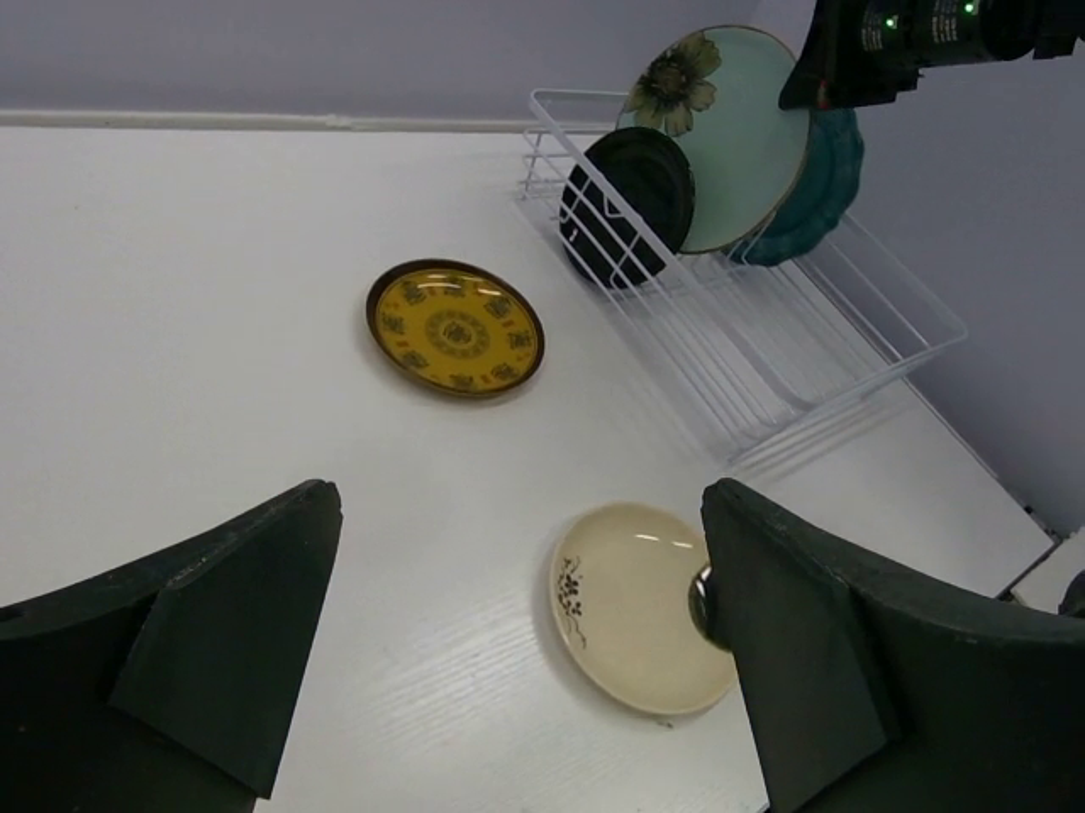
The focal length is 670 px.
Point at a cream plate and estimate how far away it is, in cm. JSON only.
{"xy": [628, 563], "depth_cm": 48.2}
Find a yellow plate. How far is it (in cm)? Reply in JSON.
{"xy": [453, 326], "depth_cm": 55.9}
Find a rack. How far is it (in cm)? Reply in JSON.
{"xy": [845, 312], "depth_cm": 82.2}
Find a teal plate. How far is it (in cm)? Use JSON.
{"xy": [826, 190], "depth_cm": 68.7}
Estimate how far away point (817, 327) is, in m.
0.776
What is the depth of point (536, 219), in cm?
70.3
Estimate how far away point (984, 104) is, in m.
0.704
